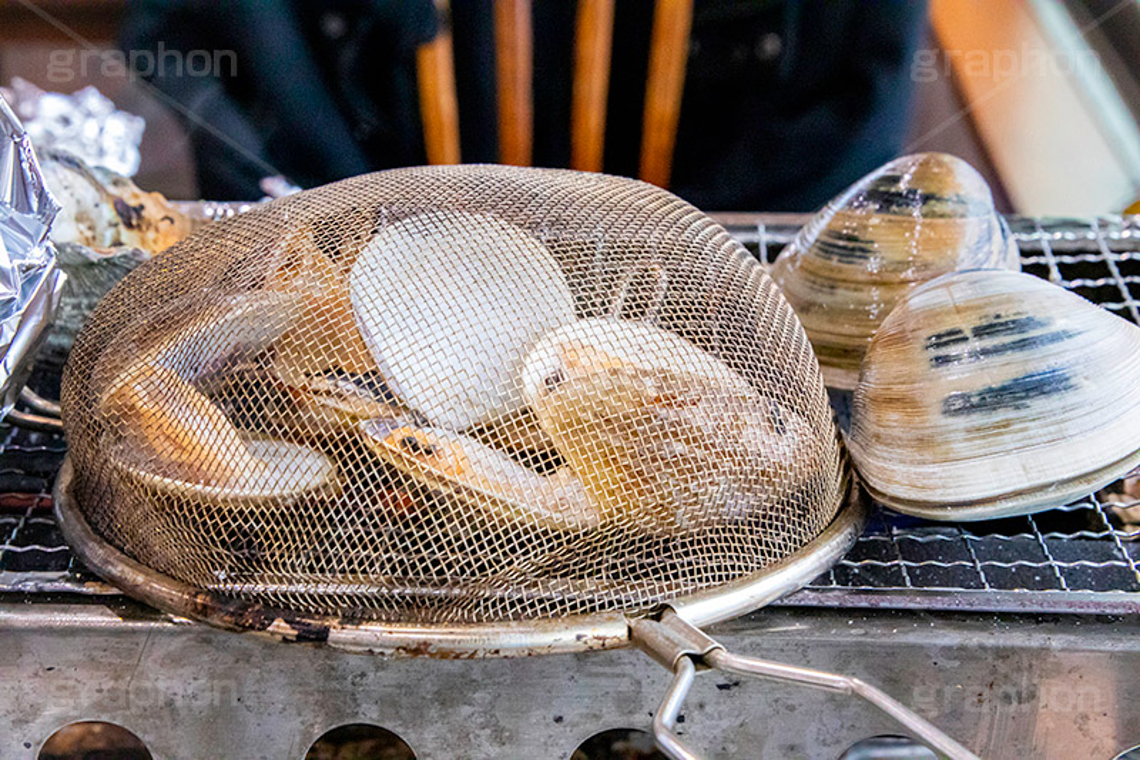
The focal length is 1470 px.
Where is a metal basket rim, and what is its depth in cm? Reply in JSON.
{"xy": [452, 632], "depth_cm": 42.2}
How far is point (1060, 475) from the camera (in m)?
0.453
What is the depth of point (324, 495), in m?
0.438
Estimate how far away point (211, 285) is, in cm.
46.3
